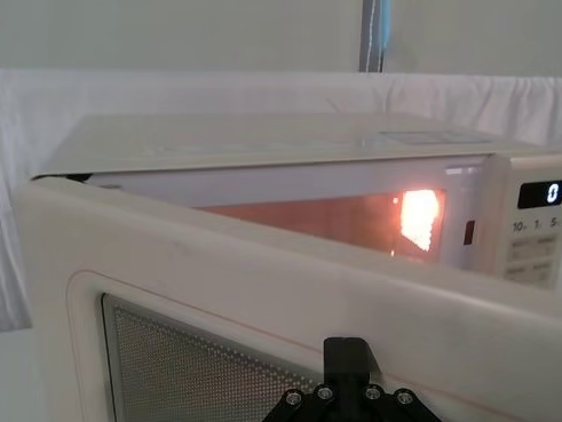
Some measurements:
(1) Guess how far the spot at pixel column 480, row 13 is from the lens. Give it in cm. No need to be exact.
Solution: Approx. 95 centimetres
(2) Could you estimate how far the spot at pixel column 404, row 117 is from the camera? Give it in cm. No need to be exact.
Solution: Approx. 59 centimetres
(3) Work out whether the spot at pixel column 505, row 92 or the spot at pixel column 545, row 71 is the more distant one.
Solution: The spot at pixel column 545, row 71
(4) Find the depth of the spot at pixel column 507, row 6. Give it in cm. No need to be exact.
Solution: Approx. 96 centimetres
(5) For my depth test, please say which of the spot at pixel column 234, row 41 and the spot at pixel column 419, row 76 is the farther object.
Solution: The spot at pixel column 234, row 41
